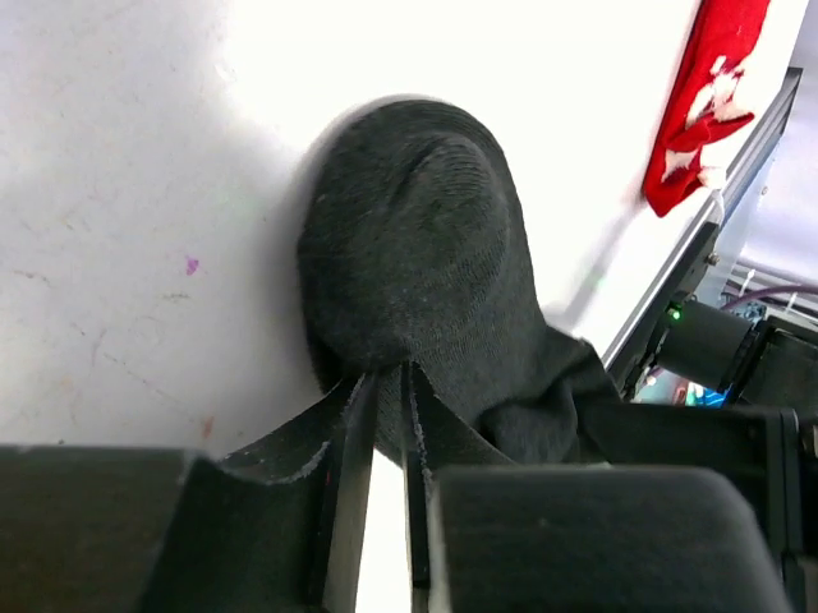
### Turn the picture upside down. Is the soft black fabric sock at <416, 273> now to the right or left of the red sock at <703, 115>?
Right.

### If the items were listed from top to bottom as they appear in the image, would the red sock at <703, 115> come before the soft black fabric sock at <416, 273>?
Yes.

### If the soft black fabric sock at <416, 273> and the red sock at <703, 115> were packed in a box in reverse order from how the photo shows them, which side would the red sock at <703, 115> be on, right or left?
Left.

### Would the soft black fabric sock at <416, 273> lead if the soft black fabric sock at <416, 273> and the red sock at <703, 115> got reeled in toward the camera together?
Yes.

